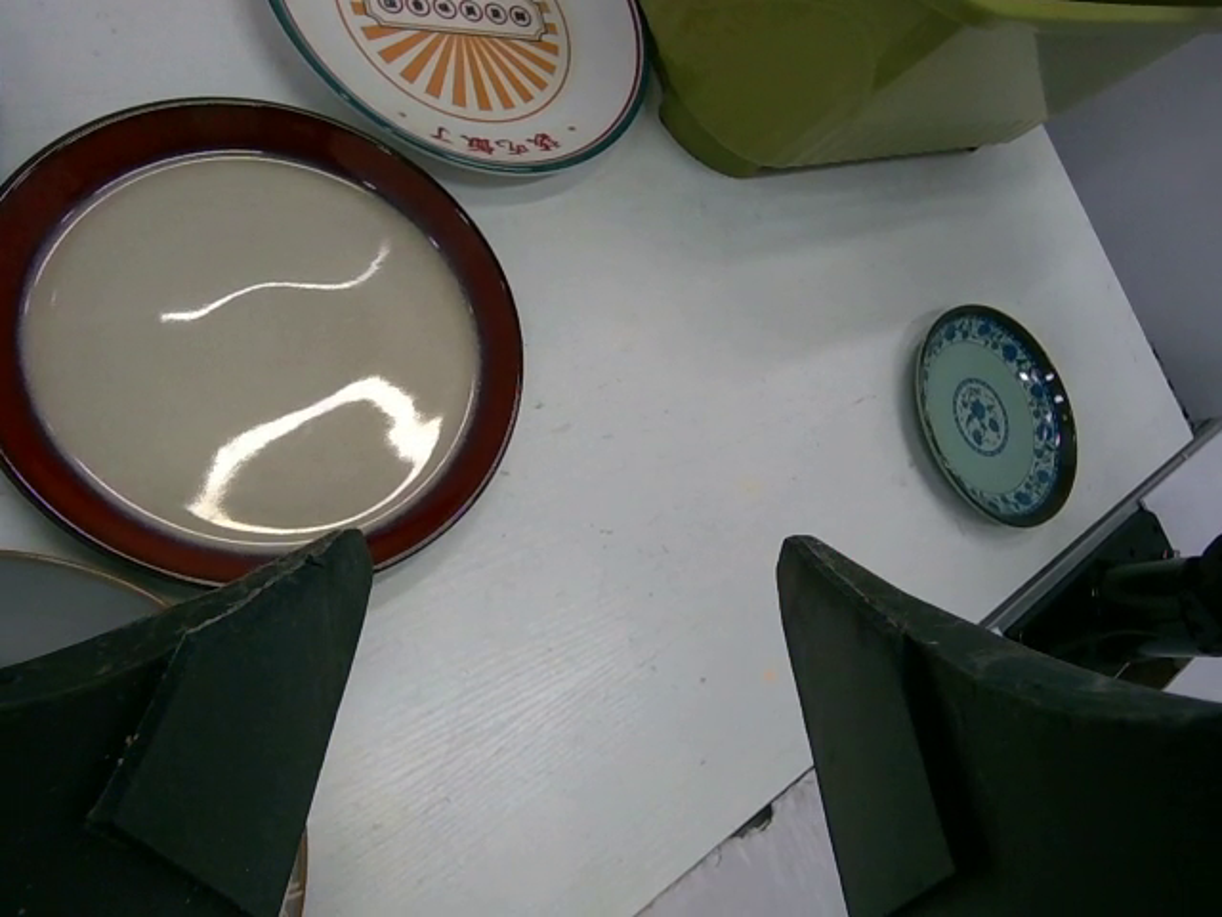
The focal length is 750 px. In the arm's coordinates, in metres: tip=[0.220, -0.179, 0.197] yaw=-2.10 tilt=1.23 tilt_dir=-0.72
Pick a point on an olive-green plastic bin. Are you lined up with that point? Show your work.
Olive-green plastic bin: at (778, 85)
Spot straight below the gripper: (377, 623)
Offset right in the image ≈ 0.151 m
Offset up in the image ≈ 0.257 m
Image right, in the arm's axes = (cos(yaw), sin(yaw)) = (cos(-2.10), sin(-2.10)) = (-0.505, -0.863)
Image up, in the arm's axes = (-sin(yaw), cos(yaw)) = (0.863, -0.505)
Move = offset right × image right + offset up × image up = 0.151 × (-0.505, -0.863) + 0.257 × (0.863, -0.505) = (0.146, -0.260) m
Target = tip + move = (0.220, -0.179) + (0.146, -0.260) = (0.366, -0.439) m
Distance to move = √(0.146² + (-0.260)²) = 0.298 m
Lined up (within 0.02 m)? 0.298 ≥ 0.02, so no
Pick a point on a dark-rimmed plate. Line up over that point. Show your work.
Dark-rimmed plate: at (260, 348)
Spot straight below the gripper: (377, 623)
Offset right in the image ≈ -0.058 m
Offset up in the image ≈ 0.109 m
Image right, in the arm's axes = (cos(yaw), sin(yaw)) = (cos(-2.10), sin(-2.10)) = (-0.505, -0.863)
Image up, in the arm's axes = (-sin(yaw), cos(yaw)) = (0.863, -0.505)
Move = offset right × image right + offset up × image up = -0.058 × (-0.505, -0.863) + 0.109 × (0.863, -0.505) = (0.123, -0.005) m
Target = tip + move = (0.220, -0.179) + (0.123, -0.005) = (0.343, -0.184) m
Distance to move = √(0.123² + (-0.005)²) = 0.123 m
Already lined up (within 0.02 m)? 0.123 ≥ 0.02, so no
